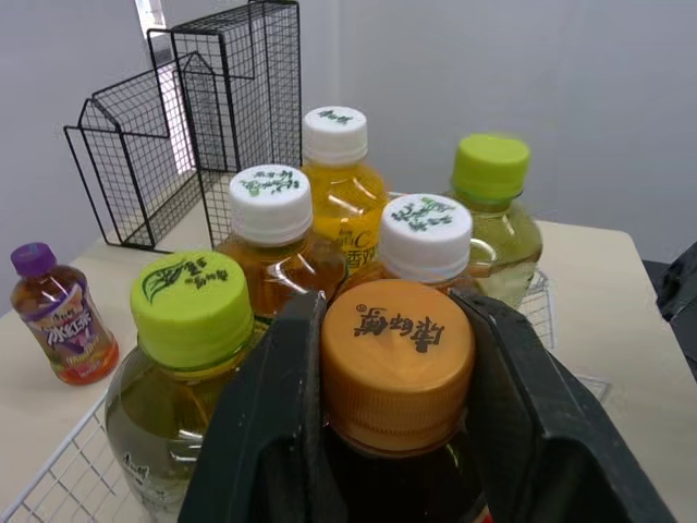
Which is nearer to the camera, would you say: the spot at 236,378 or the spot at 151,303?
The spot at 236,378.
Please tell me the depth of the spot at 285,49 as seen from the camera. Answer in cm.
Approx. 70.5 cm.
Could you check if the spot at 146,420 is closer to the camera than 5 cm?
No.
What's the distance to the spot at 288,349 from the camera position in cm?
Approx. 7.0 cm.
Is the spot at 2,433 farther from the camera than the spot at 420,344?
Yes.
